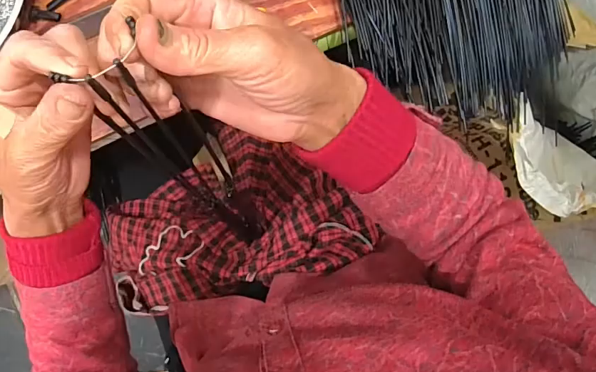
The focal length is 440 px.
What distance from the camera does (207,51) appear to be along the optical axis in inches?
7.29

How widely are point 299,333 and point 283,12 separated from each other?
1.036 ft

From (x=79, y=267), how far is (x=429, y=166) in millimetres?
254

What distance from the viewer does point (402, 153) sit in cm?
28.6

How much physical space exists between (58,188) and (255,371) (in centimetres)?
18.2

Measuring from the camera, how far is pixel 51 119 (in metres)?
0.170

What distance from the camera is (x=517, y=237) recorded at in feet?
0.981

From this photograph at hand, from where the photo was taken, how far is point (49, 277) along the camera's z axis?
0.262m

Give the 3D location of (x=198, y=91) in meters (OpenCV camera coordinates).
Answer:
(-0.057, -0.055, 0.245)

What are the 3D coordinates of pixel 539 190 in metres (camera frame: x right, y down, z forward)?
(0.288, 0.014, 0.459)

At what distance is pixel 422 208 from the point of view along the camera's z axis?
0.315m

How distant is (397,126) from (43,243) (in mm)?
241

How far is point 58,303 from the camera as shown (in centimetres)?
27.5

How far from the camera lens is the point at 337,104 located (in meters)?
0.245

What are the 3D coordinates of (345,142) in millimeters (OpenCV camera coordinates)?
(29, -25, 264)

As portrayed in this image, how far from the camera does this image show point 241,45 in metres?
0.189
